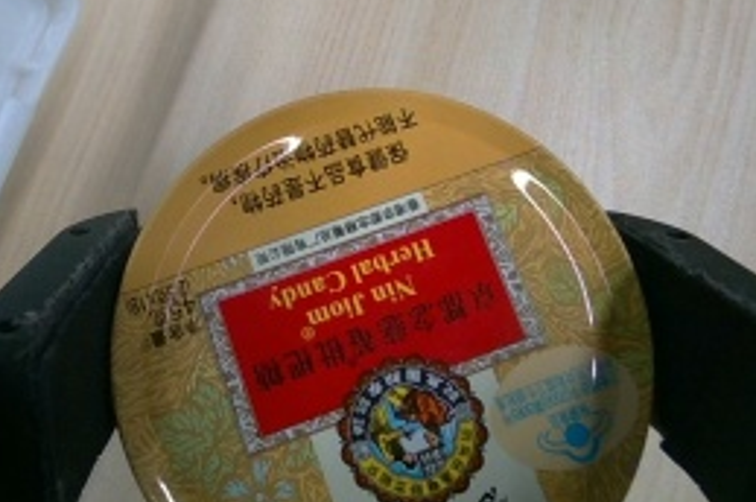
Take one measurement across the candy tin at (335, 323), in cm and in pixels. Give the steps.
Physical size ≈ 6.6 cm
Edge pixels: (118, 323), (646, 323)
Size in pixels = 646 − 118 = 528 px
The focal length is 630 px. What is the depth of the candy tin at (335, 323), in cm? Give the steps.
Distance = focal length × physical size / size in pixels = 630 × 6.6 / 528 = 7.9 cm
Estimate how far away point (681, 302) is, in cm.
7.9
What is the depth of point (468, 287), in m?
0.08
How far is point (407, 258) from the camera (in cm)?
7.8
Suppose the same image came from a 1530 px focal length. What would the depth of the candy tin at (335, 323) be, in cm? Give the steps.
Distance = focal length × physical size / size in pixels = 1530 × 6.6 / 528 = 19.1 cm
